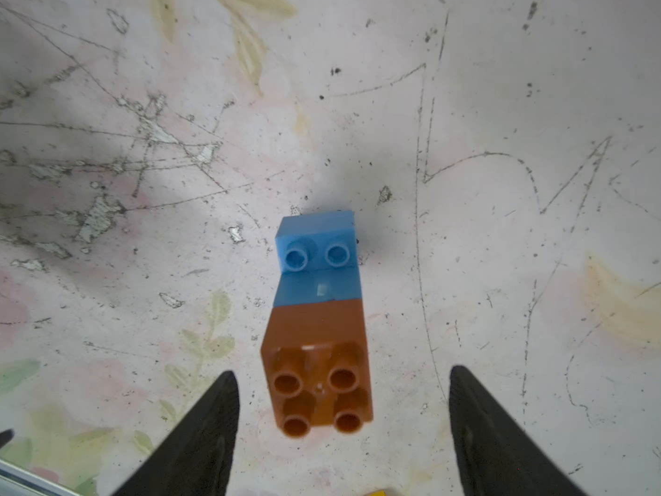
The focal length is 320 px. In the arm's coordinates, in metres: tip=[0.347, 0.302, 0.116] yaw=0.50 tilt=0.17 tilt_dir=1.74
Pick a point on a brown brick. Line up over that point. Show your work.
Brown brick: at (315, 332)
Where the gripper would land: (342, 389)
Error right in the picture: about -0.008 m
Error up in the picture: about 0.015 m
Picture right, in the arm's axes = (cos(yaw), sin(yaw)) = (cos(0.50), sin(0.50)) = (0.878, 0.479)
Picture up, in the arm's axes = (-sin(yaw), cos(yaw)) = (-0.479, 0.878)
Move = error right * picture right + error up * picture up = -0.008 * (0.878, 0.479) + 0.015 * (-0.479, 0.878) = (-0.014, 0.009) m
Target = tip + move = (0.347, 0.302) + (-0.014, 0.009) = (0.333, 0.311) m
Distance to move = sqrt((-0.014)^2 + 0.009^2) = 0.017 m
Already lined up (within 0.02 m)? 0.017 < 0.02, so yes
